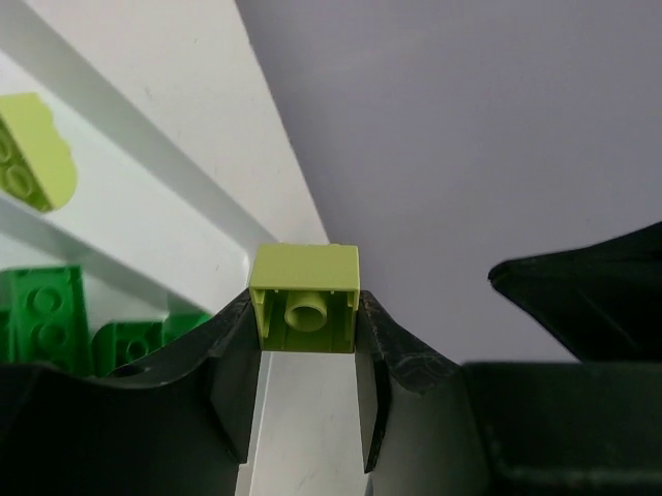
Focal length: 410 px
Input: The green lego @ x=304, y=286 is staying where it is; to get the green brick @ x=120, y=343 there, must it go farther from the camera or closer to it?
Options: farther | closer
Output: closer
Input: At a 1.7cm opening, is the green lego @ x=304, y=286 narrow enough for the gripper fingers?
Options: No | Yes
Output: No
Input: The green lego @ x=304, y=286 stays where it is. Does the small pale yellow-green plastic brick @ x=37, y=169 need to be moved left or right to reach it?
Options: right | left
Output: right
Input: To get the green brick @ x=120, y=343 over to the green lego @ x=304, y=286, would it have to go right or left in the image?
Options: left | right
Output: right
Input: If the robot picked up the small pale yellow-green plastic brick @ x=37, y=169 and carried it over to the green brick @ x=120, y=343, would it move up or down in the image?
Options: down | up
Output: down
